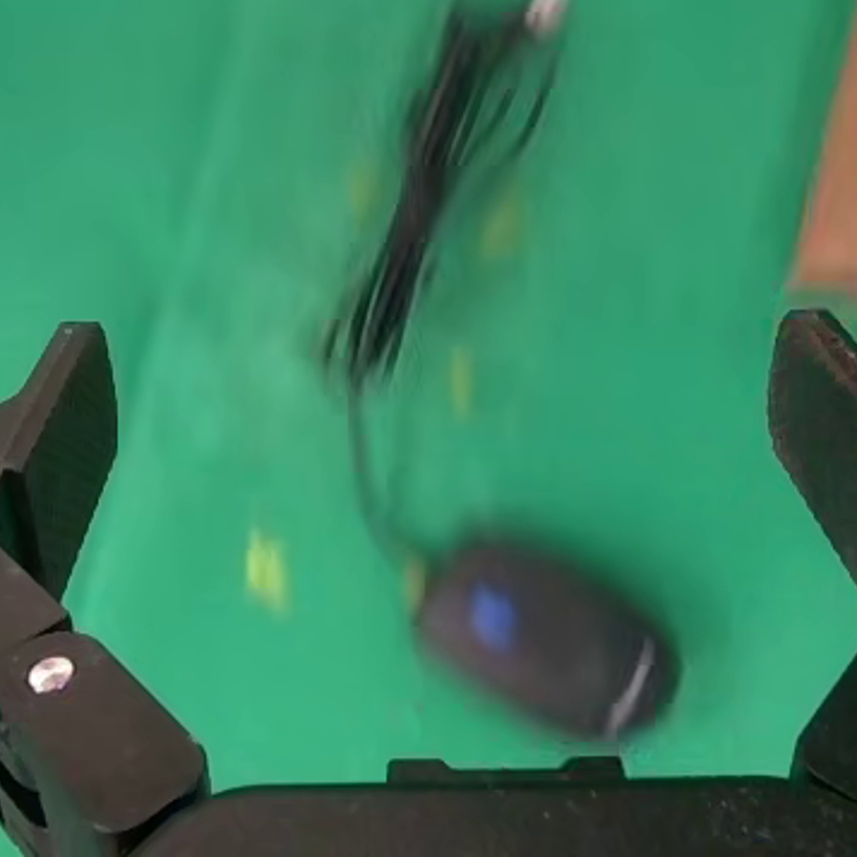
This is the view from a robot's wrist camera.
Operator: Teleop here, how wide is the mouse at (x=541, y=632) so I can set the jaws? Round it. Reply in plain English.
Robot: Roughly 0.06 m.
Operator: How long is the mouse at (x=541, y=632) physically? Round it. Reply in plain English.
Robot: About 0.10 m.
